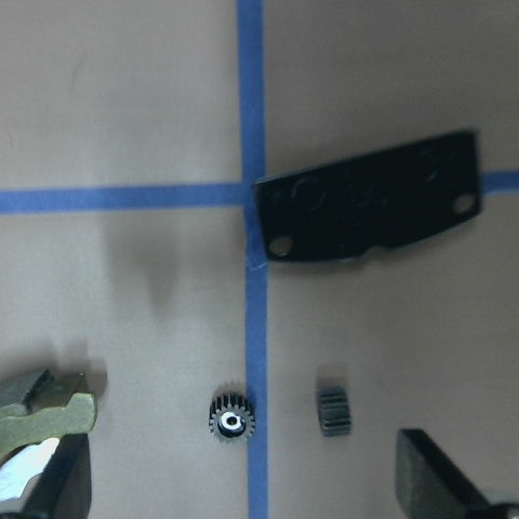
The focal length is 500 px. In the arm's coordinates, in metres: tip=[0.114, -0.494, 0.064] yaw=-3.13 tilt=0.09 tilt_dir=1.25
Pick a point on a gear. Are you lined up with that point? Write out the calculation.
Gear: pixel (233, 418)
Where the gripper would land: (233, 355)
Offset right in the image ~ 0.000 m
Offset up in the image ~ -0.031 m
Image right, in the arm's axes = (cos(yaw), sin(yaw)) = (cos(-3.13), sin(-3.13)) = (-1.000, -0.012)
Image up, in the arm's axes = (-sin(yaw), cos(yaw)) = (0.012, -1.000)
Move = offset right * image right + offset up * image up = 0.000 * (-1.000, -0.012) + (-0.031) * (0.012, -1.000) = (0.000, 0.031) m
Goal = tip + move = (0.114, -0.494) + (0.000, 0.031) = (0.114, -0.463) m
Length of the move = sqrt(0.000**2 + 0.031**2) = 0.031 m
Lined up (within 0.02 m)? 0.031 >= 0.02, so no
